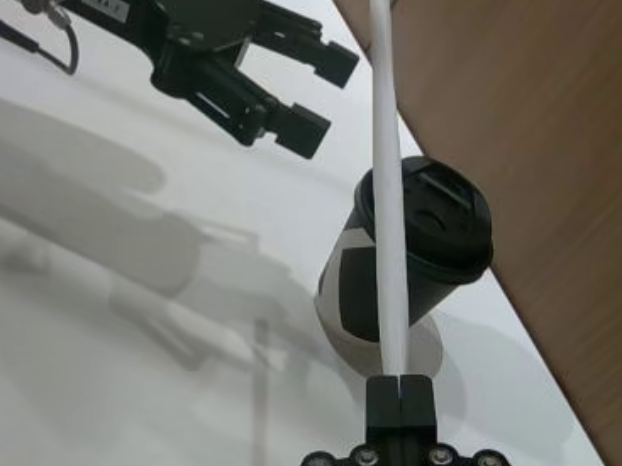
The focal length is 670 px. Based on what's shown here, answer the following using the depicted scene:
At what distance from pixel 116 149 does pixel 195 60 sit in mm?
199

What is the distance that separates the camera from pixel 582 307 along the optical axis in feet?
1.55

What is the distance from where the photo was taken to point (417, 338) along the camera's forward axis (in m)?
0.45

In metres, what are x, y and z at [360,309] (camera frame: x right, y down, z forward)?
(0.030, 0.046, 0.397)

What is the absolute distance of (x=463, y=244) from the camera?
1.182 ft

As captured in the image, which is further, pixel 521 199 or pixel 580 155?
pixel 521 199

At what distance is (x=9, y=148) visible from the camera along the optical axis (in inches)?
16.60

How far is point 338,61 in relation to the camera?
34.7cm

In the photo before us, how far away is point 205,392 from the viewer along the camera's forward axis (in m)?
0.36

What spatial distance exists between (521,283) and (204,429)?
29.0 cm

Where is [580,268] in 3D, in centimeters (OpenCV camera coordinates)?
(19.7, 2.6, 47.5)

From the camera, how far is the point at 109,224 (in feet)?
1.35

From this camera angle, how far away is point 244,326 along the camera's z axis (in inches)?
15.79

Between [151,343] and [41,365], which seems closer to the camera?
[41,365]

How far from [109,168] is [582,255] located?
335 mm

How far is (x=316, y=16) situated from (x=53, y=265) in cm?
46.2

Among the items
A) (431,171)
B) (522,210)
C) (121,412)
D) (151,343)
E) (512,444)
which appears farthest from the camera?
(522,210)

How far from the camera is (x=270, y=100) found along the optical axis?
0.28 m

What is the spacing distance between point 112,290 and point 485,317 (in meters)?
0.27

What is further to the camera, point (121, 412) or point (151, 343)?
point (151, 343)

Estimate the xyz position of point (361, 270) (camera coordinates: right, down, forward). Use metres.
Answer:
(0.029, 0.021, 0.380)

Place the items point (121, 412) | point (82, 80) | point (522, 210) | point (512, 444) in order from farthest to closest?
1. point (522, 210)
2. point (82, 80)
3. point (512, 444)
4. point (121, 412)
